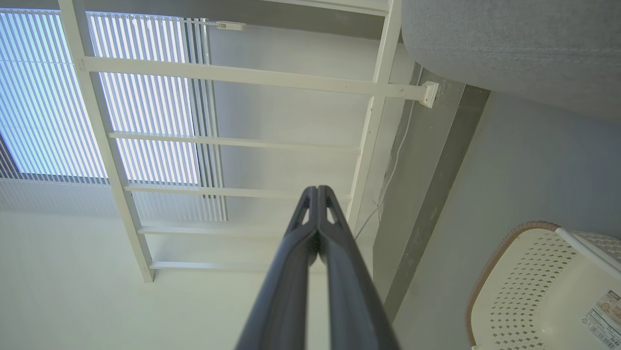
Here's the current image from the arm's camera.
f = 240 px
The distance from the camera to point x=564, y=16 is 5.5in.
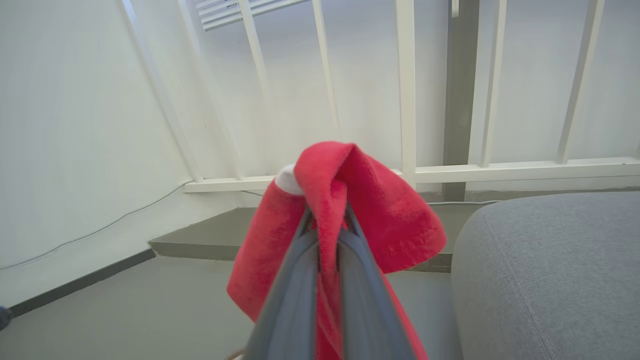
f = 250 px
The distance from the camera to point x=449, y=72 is 29.0in.
